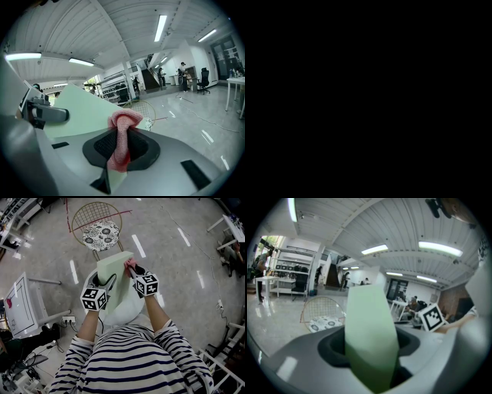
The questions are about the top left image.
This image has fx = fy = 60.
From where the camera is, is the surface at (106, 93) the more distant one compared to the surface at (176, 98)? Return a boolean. True
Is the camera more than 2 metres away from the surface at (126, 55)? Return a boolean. True
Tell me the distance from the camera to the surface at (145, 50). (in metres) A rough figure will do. 2.7 metres
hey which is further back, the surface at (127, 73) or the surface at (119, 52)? The surface at (127, 73)
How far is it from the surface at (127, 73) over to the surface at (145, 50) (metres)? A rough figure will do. 1.7 metres
